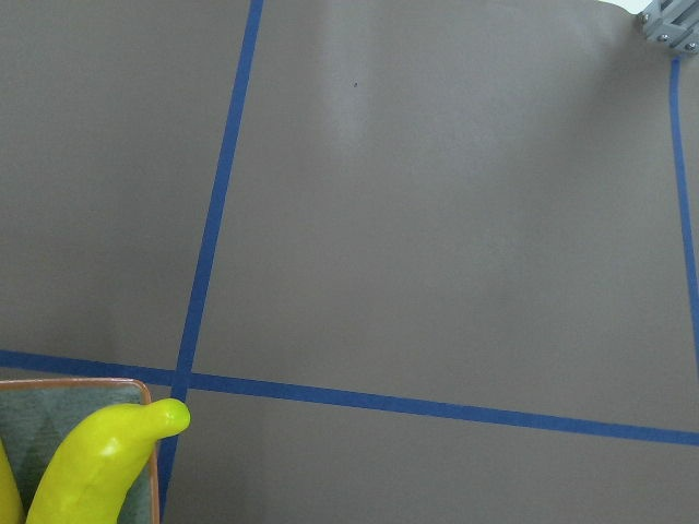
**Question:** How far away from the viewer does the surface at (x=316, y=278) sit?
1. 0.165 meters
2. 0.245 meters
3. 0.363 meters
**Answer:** 3

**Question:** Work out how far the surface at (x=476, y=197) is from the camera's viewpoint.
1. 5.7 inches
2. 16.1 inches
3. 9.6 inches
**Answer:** 2

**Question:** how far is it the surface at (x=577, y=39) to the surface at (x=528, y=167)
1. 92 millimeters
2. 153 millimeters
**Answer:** 2

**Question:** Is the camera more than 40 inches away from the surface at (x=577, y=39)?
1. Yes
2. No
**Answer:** 2

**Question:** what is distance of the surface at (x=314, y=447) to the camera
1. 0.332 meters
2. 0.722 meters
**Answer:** 1

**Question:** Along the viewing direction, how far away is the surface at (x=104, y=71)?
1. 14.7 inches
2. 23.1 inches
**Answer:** 1

